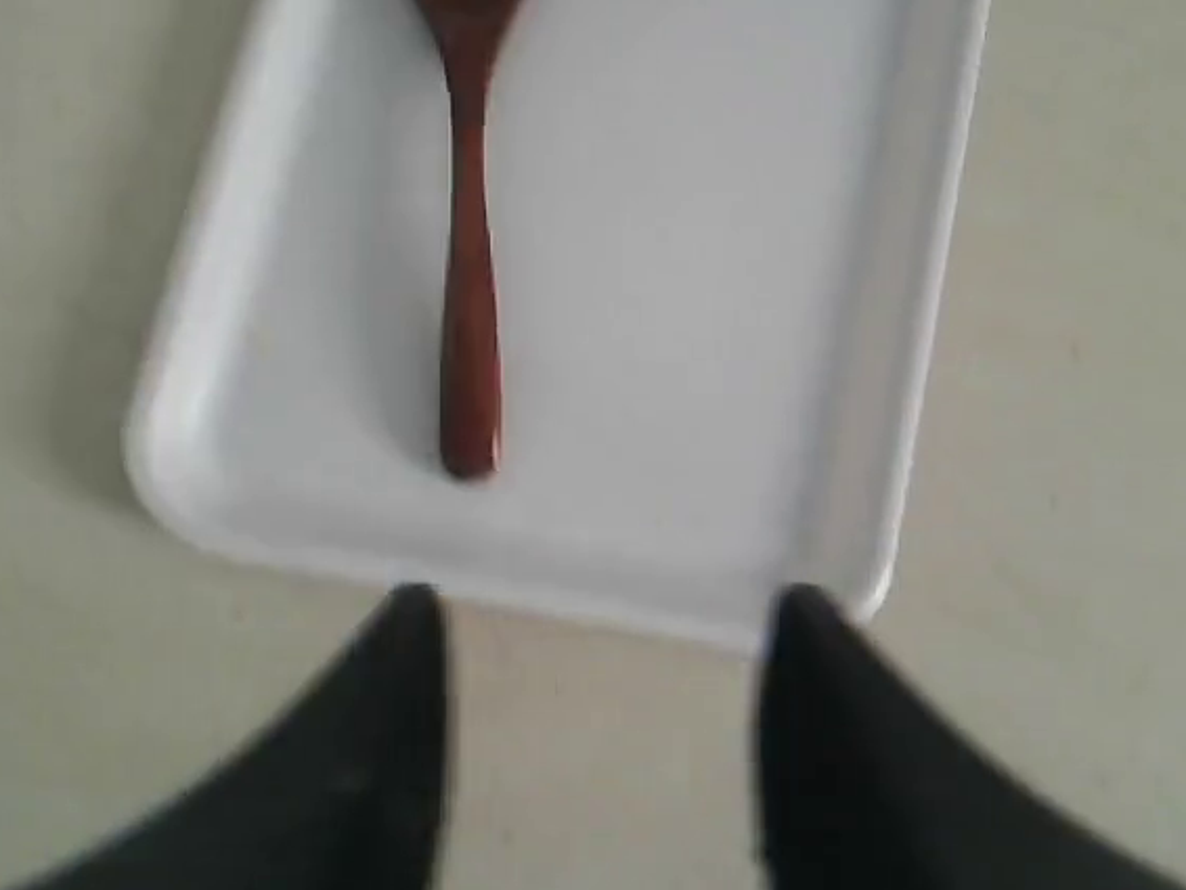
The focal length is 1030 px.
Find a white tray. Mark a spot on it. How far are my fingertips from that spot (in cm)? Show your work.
Where the fingertips would meet: at (613, 658), depth ~ 12.0 cm
White tray: at (732, 103), depth ~ 30.2 cm
Forward = object depth - fingertip depth = 30.2 - 12.0 = 18.2 cm
Right of the fingertips ~ 3.4 cm
Down from the fingertips ~ -11.4 cm
Straight-line distance = sqrt(forward**2 + right**2 + down**2) = sqrt(18.2**2 + 3.4**2 + (-11.4)**2) = 21.7 cm
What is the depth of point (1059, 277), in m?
0.311
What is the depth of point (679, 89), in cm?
30.1
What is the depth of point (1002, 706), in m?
0.288
